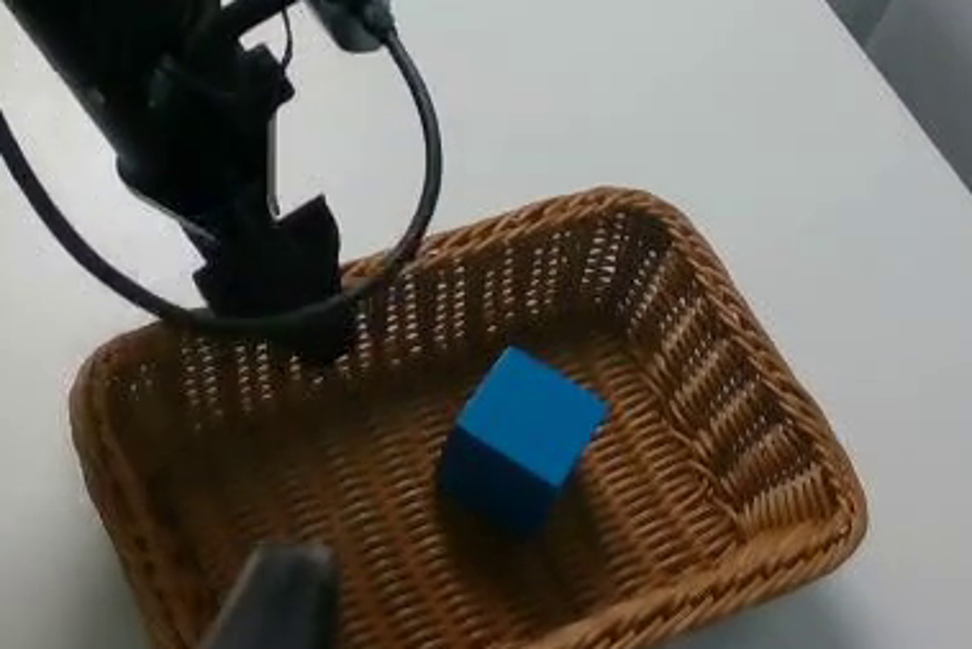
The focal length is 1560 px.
Is it false that the woven wicker basket at (711,501) sits left of the photo's centre? -> Yes.
If you covered the right half of this photo with your hand, would most of the woven wicker basket at (711,501) still be visible? -> No.
